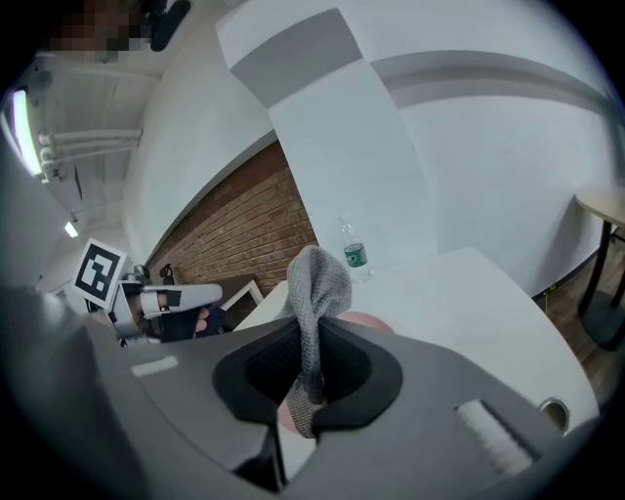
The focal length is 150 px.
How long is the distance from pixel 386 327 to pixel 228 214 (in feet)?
3.498

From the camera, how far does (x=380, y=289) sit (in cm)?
39.4

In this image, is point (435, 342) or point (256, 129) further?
point (256, 129)

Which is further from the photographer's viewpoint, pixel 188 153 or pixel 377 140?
pixel 188 153

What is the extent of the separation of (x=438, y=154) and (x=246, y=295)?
4.452 feet

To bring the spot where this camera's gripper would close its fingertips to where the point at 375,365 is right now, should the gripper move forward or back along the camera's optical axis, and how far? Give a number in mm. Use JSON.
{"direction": "back", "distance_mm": 61}

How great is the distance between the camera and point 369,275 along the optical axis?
0.459m

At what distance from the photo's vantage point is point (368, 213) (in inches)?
18.33

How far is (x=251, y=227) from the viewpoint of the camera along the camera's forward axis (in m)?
0.898

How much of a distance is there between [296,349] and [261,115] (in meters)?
0.785

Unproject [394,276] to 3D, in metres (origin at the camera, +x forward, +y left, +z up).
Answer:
(0.420, -0.254, -0.103)

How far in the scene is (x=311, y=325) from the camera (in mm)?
88

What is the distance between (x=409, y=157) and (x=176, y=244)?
85.36 inches

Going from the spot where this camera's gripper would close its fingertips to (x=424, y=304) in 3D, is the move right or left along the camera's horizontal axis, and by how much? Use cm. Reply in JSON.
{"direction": "right", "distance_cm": 26.2}

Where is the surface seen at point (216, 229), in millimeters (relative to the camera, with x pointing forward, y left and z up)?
(1023, 742, 115)

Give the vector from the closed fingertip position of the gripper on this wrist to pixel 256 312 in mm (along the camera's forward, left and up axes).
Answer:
(400, 203, -203)

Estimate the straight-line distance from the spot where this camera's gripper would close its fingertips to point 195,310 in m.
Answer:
0.162

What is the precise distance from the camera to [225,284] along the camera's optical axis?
103.5 centimetres

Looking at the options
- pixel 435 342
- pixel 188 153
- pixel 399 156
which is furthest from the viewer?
pixel 188 153

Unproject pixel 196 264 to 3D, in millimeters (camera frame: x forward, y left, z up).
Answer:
(1313, 1212, -213)

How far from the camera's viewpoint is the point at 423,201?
0.390m

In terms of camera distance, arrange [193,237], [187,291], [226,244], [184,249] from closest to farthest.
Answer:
[187,291] < [226,244] < [193,237] < [184,249]

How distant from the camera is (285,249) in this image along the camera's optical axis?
86.8 cm

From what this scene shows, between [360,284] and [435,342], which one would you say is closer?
[435,342]

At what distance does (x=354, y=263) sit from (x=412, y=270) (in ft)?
0.609

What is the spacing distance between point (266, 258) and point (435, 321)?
2.971 feet

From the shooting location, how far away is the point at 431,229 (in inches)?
15.98
